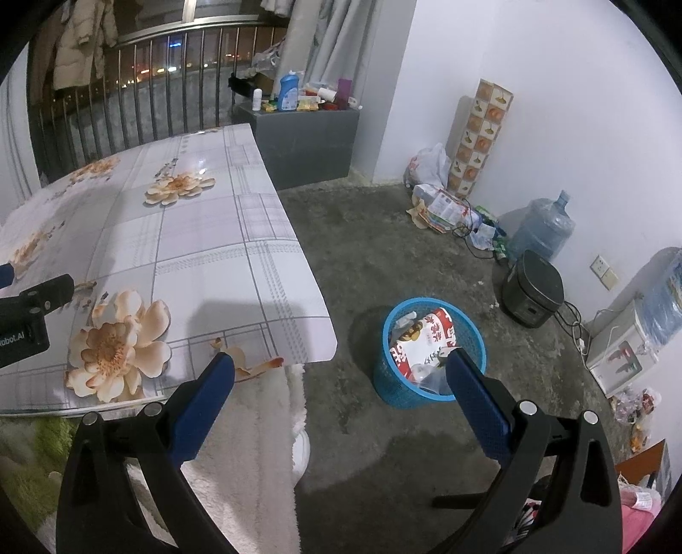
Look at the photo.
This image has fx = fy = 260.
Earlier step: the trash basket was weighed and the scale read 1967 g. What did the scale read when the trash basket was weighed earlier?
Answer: 1967 g
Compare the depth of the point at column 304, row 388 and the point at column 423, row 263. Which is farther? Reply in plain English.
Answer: The farther one is the point at column 423, row 263.
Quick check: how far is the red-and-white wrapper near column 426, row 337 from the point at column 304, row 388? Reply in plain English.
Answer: About 34.1 centimeters.
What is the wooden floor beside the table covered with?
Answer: It's bare grey concrete, not wood
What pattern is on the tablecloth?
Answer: Large flowers over a plaid grid
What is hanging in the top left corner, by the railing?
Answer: A beige padded jacket
